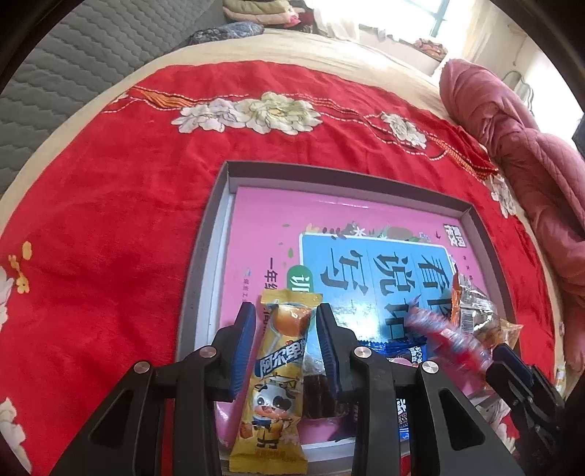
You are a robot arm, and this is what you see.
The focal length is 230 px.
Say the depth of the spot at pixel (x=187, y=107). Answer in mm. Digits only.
266
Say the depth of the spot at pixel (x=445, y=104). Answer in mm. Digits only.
489
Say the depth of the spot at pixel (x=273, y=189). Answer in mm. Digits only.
205
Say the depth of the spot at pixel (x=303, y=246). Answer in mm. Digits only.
181
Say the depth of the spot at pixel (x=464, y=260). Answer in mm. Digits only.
203
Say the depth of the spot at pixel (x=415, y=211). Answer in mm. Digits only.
226
